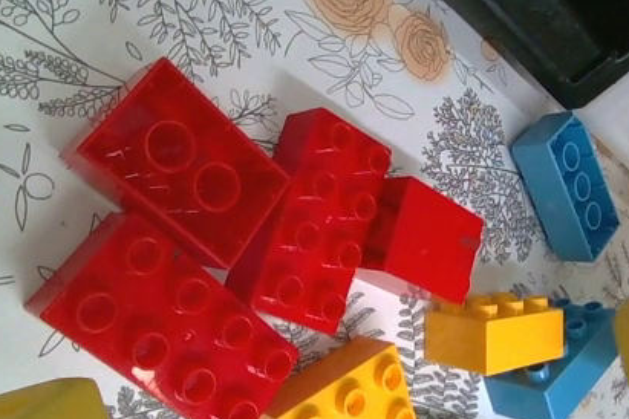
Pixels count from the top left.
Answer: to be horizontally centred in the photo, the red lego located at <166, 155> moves right.
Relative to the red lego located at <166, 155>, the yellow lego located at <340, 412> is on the right in the image.
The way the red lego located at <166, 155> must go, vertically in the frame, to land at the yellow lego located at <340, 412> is down.
